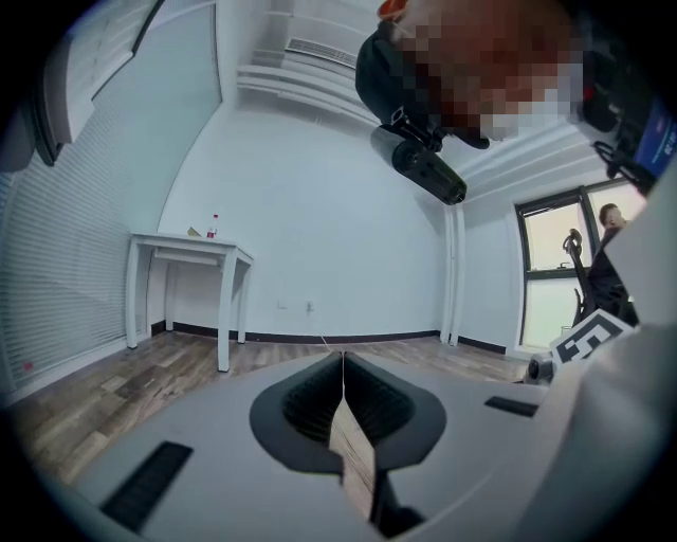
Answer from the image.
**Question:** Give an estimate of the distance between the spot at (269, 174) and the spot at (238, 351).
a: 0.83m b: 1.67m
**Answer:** b

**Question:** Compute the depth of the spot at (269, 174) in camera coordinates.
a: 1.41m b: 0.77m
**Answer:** a

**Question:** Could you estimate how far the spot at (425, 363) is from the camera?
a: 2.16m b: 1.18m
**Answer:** b

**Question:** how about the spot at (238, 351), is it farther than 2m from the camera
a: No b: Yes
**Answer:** a

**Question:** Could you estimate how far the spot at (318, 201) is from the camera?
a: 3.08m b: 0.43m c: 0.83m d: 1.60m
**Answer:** d

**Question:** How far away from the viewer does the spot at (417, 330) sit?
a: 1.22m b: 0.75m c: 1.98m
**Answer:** c

